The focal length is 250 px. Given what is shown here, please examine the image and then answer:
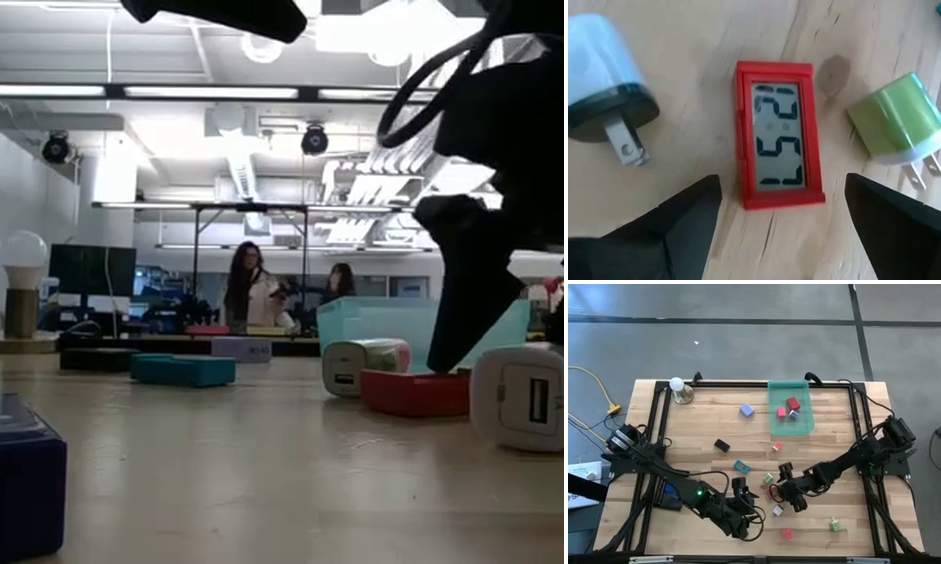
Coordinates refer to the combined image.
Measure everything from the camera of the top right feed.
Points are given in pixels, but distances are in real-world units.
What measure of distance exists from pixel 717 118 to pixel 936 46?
13.6 cm

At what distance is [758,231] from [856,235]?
4.8cm

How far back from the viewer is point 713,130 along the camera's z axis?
0.111 meters

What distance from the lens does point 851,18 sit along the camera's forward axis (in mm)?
134

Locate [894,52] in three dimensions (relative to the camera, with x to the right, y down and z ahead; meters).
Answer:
(0.078, -0.049, 0.137)

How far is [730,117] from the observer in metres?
0.113

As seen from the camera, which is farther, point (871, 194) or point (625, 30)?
point (625, 30)

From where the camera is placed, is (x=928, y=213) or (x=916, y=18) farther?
(x=916, y=18)

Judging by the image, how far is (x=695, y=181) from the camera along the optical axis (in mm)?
107

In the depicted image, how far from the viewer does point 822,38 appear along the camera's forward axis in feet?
0.422

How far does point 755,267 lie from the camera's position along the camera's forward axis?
0.107m

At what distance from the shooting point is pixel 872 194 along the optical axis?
83 mm

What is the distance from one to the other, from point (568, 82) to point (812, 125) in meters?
0.084

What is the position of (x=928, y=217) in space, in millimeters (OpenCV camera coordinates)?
(47, 21, 65)

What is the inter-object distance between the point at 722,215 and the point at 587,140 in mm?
58

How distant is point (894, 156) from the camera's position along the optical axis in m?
0.103

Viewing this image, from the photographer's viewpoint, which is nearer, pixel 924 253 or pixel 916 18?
pixel 924 253
